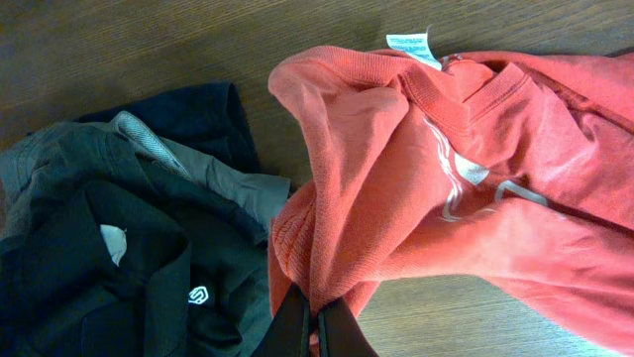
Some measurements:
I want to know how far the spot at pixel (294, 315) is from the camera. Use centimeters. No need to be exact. I'd estimate 7 cm.
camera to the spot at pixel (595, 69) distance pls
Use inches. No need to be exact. Estimated at 10 in.
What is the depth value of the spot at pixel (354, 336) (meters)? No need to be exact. Maybe 0.06 m.
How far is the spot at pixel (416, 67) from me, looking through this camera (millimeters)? The spot at pixel (416, 67) sits about 222 mm away.
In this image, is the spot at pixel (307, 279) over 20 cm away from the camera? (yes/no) no
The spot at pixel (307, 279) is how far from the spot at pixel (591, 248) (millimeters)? 274 mm
